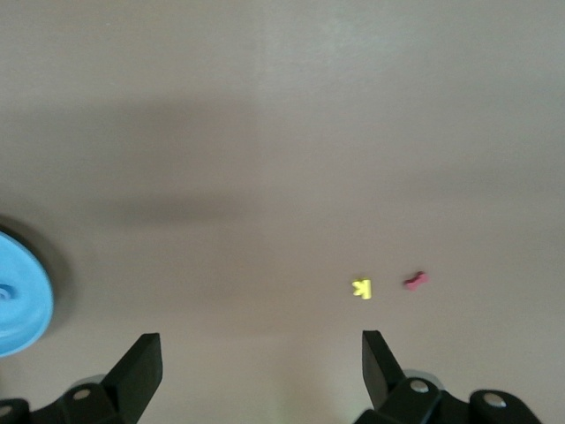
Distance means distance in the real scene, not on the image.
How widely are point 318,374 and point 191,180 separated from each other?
0.38 m

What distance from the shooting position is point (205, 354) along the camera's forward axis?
51.7cm

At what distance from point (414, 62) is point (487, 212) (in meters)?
0.23

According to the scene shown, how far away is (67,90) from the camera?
365mm

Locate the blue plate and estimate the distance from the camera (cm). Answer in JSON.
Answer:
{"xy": [20, 300], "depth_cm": 44.0}

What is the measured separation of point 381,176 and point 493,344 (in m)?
0.38

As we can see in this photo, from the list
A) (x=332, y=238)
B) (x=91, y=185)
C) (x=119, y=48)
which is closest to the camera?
(x=119, y=48)

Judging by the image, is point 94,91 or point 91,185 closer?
point 94,91

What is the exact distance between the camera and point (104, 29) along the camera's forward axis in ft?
1.14

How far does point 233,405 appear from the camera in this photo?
56.3 cm

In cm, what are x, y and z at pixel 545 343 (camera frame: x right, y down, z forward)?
(44.9, 22.4, 58.3)

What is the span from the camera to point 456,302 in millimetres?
530

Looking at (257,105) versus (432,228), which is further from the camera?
(432,228)

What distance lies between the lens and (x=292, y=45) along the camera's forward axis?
372mm

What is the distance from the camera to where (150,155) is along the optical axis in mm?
399

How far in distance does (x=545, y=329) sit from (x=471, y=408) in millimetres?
627

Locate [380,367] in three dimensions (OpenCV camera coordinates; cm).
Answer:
(3.3, 5.3, 11.7)

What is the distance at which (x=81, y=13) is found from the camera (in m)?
0.34
